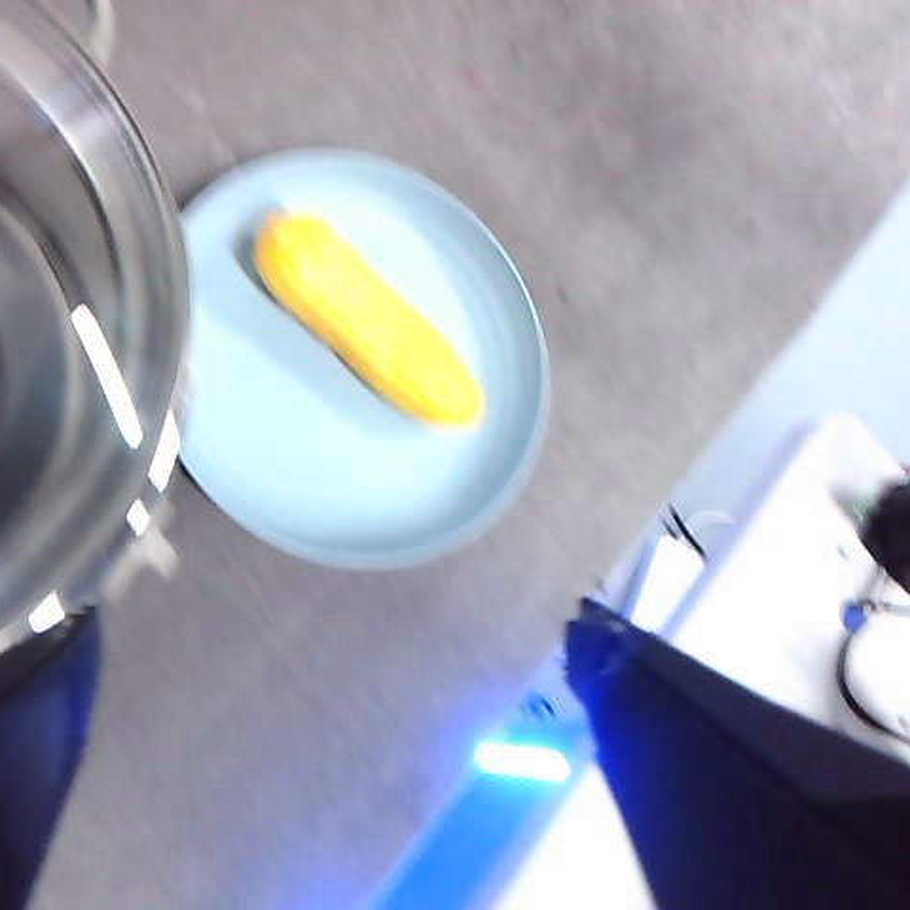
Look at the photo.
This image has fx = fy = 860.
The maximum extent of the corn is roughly 0.135 m.
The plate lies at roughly 0.405 m from the camera.
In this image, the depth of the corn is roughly 0.390 m.
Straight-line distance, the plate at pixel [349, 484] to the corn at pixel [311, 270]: 0.100 m.
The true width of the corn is 0.041 m.
